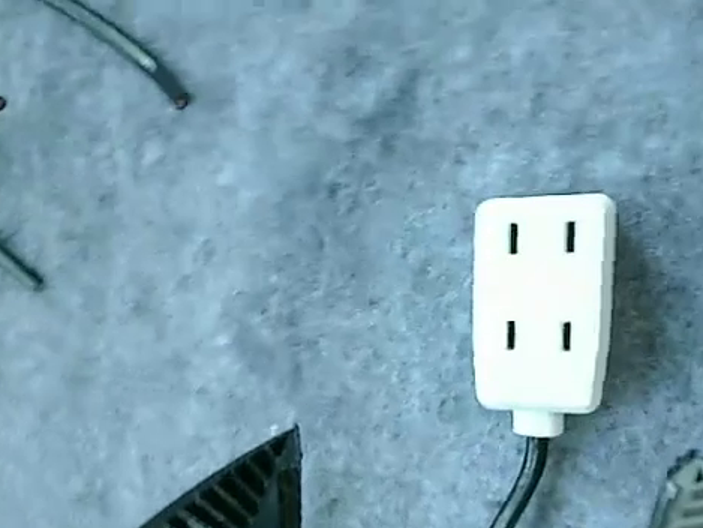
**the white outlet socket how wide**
2.8 cm

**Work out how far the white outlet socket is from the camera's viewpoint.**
14.0 cm

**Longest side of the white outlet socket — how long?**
4.5 cm

